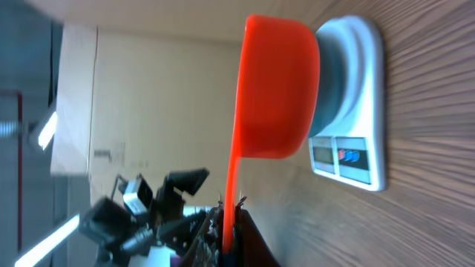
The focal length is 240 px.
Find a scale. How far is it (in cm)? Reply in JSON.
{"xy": [346, 136], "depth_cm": 30.9}
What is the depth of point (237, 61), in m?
1.117
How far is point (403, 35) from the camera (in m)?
0.252
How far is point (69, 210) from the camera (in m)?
2.708
